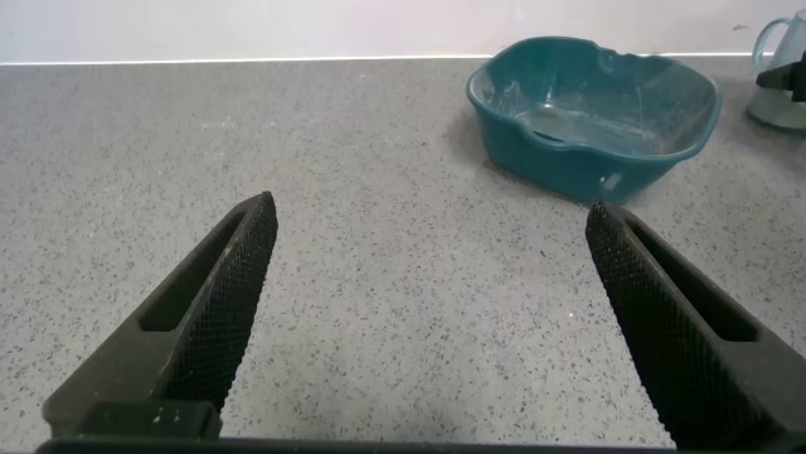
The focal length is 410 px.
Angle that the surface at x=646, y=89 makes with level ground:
75 degrees
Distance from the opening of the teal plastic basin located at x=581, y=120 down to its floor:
7.1 centimeters
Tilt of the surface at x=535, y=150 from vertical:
22 degrees
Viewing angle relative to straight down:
44 degrees
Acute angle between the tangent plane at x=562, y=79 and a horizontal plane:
71 degrees
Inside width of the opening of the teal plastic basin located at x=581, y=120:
19.9 centimeters
